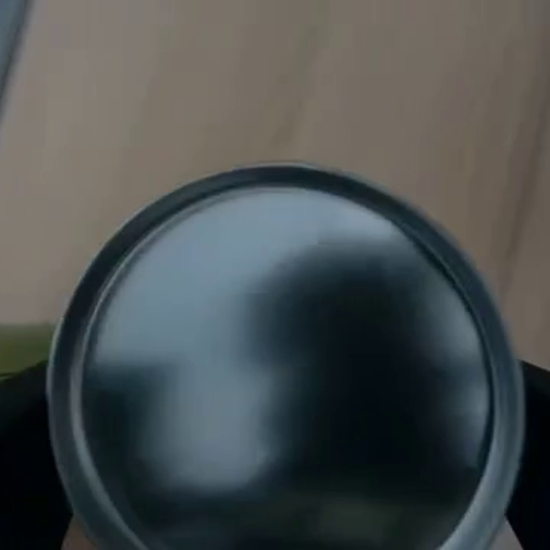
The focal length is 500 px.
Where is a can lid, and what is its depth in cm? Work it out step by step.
Position in the image: (286, 387)
Edge pixels: (52, 356), (512, 356)
Size in the image = 512 - 52 = 460 px
True size: about 6.6 cm
Distance = focal length * true size / size in the image = 500 * 6.6 / 460 = 7.2 cm
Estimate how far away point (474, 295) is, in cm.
7.0
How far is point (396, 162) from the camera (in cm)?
16.2
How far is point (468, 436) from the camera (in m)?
0.07
